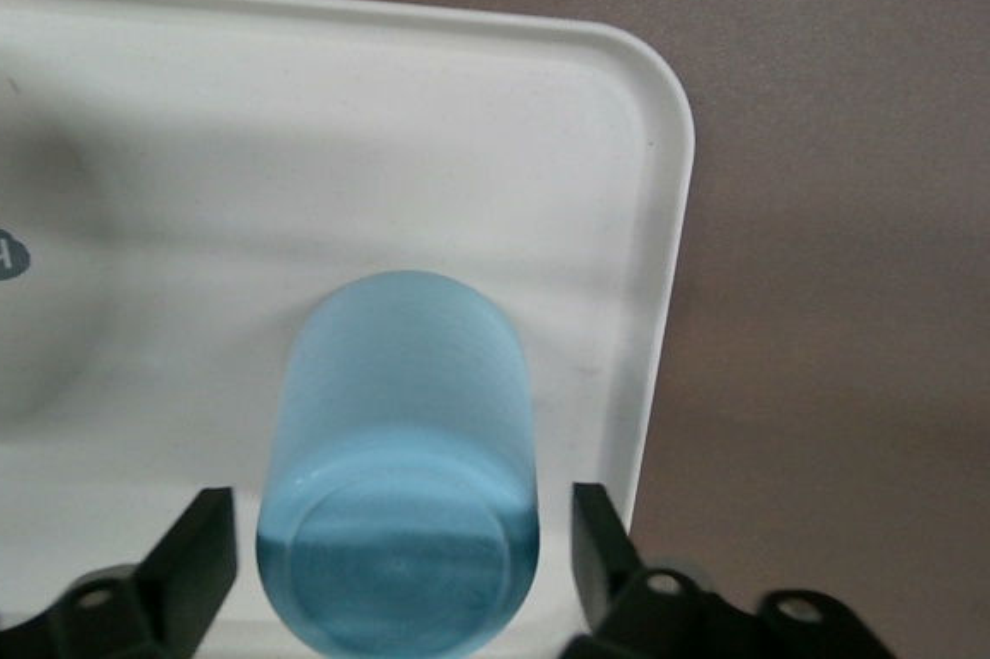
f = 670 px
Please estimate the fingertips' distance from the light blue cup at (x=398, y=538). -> Around 1.6 inches, I'd say.
